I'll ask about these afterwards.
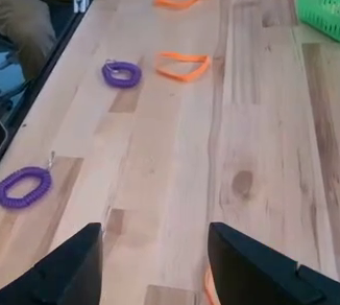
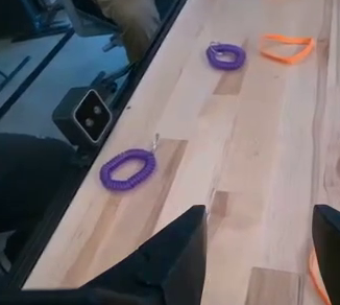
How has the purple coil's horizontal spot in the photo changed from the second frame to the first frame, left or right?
left
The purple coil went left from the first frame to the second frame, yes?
no
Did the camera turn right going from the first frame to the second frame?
no
